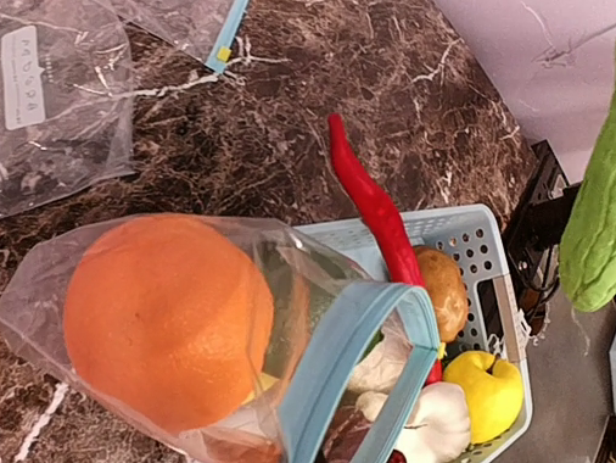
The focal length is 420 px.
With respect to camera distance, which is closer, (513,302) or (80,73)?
(80,73)

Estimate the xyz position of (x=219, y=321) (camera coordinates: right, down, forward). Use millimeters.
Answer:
(-23, 23, 104)

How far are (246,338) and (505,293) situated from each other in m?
0.302

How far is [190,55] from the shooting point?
320mm

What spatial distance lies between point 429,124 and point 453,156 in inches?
1.93

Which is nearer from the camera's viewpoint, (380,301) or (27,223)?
(380,301)

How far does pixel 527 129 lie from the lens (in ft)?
2.218

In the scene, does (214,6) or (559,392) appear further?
(559,392)

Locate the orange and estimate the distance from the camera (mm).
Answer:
[168, 318], 104 mm

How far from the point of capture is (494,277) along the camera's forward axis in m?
0.344

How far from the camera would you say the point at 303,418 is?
0.077 m

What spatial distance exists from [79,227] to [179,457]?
0.556 feet

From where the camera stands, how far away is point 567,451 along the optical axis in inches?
19.97

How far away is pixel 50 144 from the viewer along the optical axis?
0.800 feet

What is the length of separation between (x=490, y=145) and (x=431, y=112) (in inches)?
4.77

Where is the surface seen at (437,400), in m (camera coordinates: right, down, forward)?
(0.091, 0.116, 0.266)

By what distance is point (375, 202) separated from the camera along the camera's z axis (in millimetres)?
250

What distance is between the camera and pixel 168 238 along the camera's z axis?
12.1 cm

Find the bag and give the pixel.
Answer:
(34, 307)
